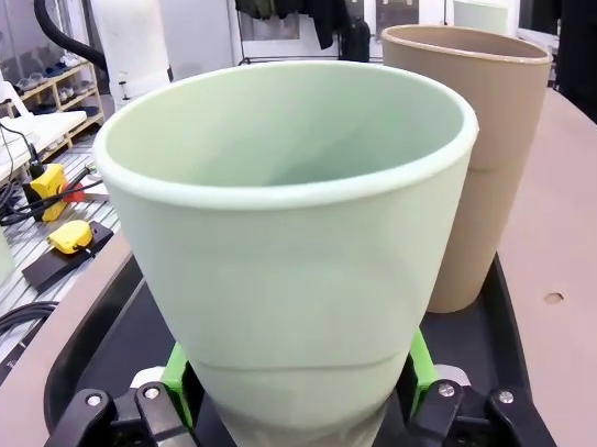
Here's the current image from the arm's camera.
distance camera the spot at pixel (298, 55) Roughly 3.700 metres from the viewpoint.
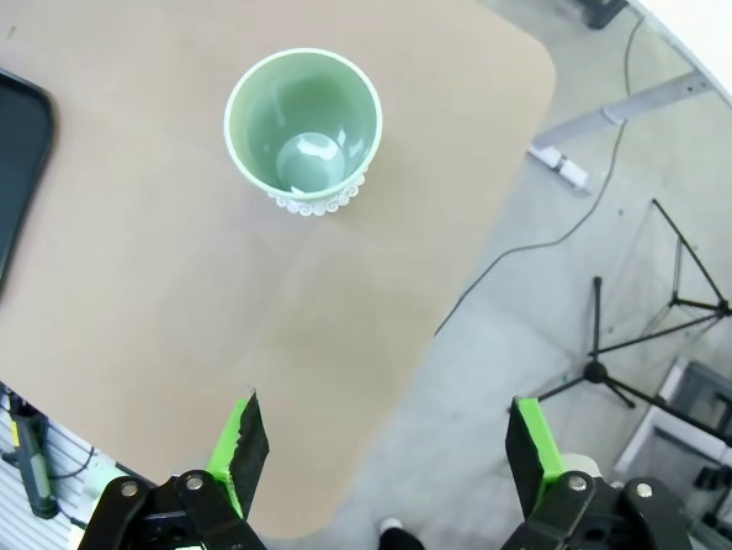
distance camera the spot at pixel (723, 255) Roughly 1.457 metres from the viewpoint.
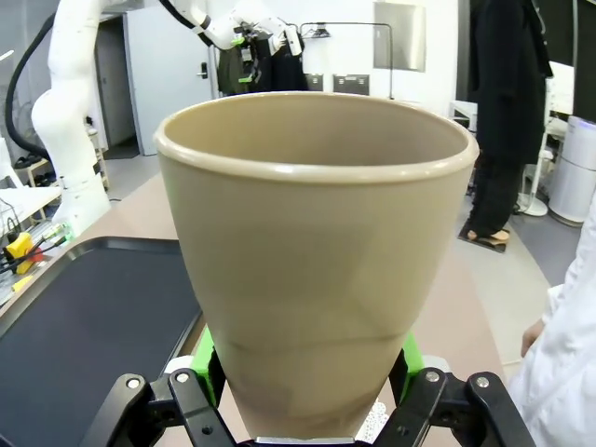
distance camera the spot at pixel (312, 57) Roughly 3.397 metres from the viewpoint.
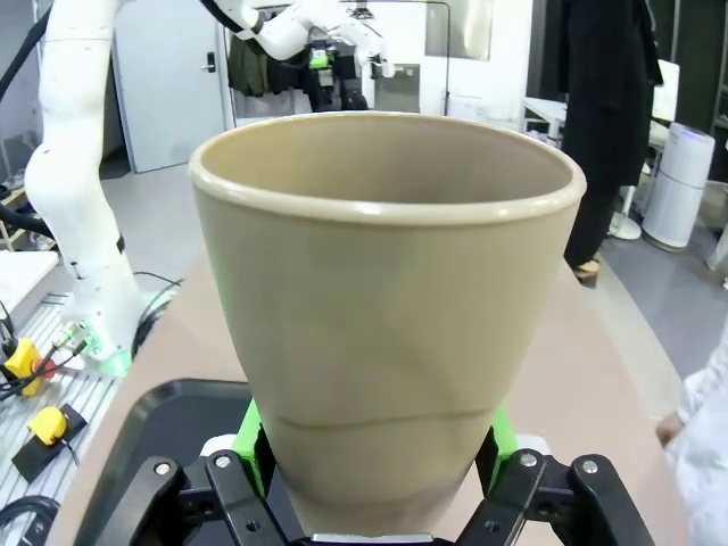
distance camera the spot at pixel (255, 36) Roughly 0.696 metres from the viewpoint.
